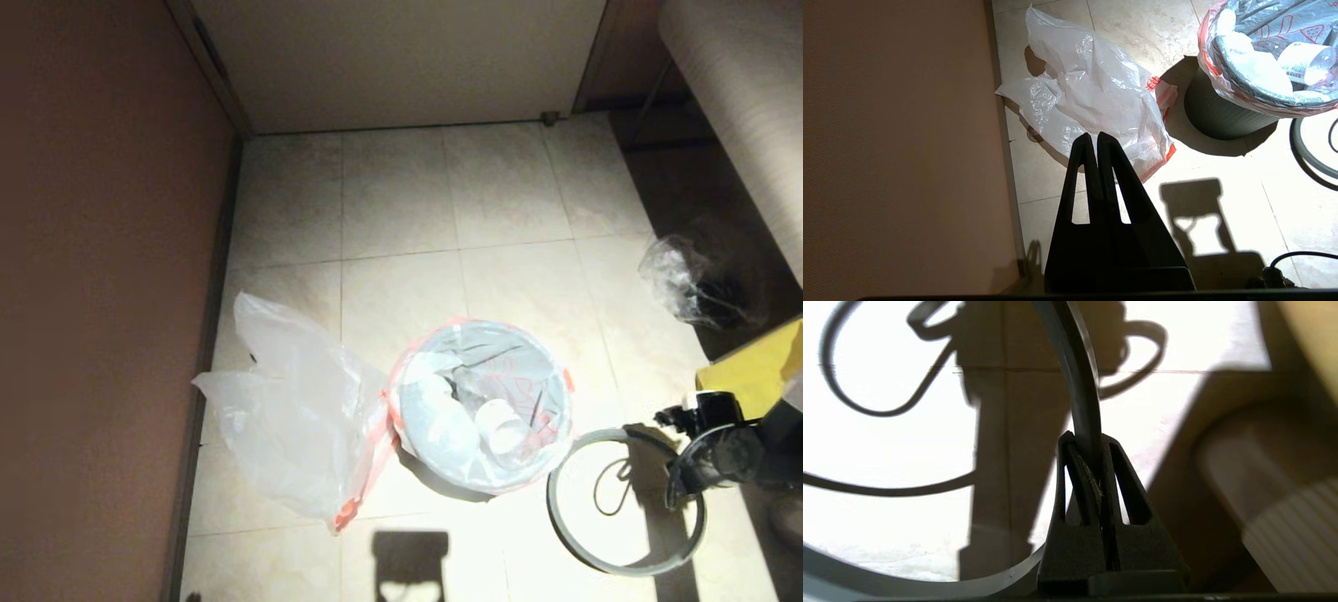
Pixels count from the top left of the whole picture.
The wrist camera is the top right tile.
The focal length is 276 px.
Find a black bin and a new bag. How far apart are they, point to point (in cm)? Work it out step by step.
Black bin: pixel (1220, 117), depth ≈ 57.6 cm
New bag: pixel (1091, 91), depth ≈ 59.2 cm
Gap in the image plane ≈ 27.9 cm
Depth gap = 59.2 - 57.6 = 1.6 cm
Total distance = √(gap in the image plane² + depth gap²) = √(27.9² + 1.6²) = 27.9 cm
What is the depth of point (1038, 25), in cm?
67.0
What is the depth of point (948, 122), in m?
0.407
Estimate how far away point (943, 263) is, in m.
0.327
